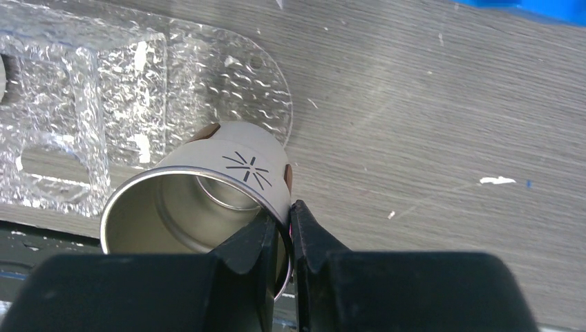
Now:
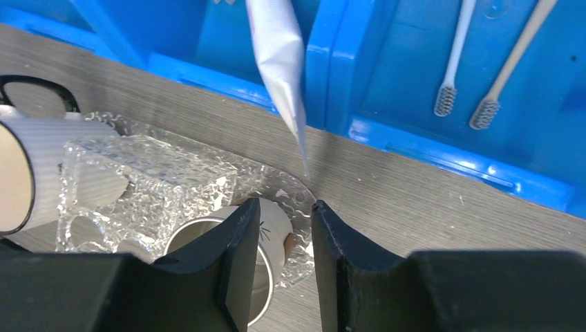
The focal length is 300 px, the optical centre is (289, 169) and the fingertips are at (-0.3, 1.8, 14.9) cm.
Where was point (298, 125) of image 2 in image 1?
out of view
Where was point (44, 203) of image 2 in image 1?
out of view
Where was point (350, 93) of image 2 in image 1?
out of view
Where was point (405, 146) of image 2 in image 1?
out of view
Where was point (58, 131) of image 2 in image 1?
out of view
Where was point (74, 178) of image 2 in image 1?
out of view
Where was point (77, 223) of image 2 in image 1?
out of view
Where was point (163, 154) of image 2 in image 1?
[41, 15]
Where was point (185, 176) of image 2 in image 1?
[89, 35]
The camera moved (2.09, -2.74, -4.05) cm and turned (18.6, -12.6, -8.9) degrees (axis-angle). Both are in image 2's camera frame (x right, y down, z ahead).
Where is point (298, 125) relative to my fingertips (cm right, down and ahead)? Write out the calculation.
Same point in image 1: out of view, so can't triangulate
Depth by eye ~ 17.2 cm
Right of the camera = (x - centre x) * depth / focal length = (298 - 289) * 17.2 / 300 = 0.5 cm
Down from the camera = (y - centre y) * depth / focal length = (125 - 169) * 17.2 / 300 = -2.5 cm
Offset = (right, down, depth) - fingertips = (0.5, -2.5, 17.2) - (-0.3, 1.8, 14.9) = (0.8, -4.3, 2.3) cm
If I closed now, would that point be between the fingertips? no
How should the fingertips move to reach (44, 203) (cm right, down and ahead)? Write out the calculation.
Same point in image 1: out of view, so can't triangulate
Depth by eye ~ 21.6 cm
Right of the camera ~ -17.9 cm
Down from the camera ~ 2.4 cm
Offset = (right, down, depth) - fingertips = (-17.9, 2.4, 21.6) - (-0.3, 1.8, 14.9) = (-17.6, 0.6, 6.7) cm
If I closed now, would that point be between the fingertips? no
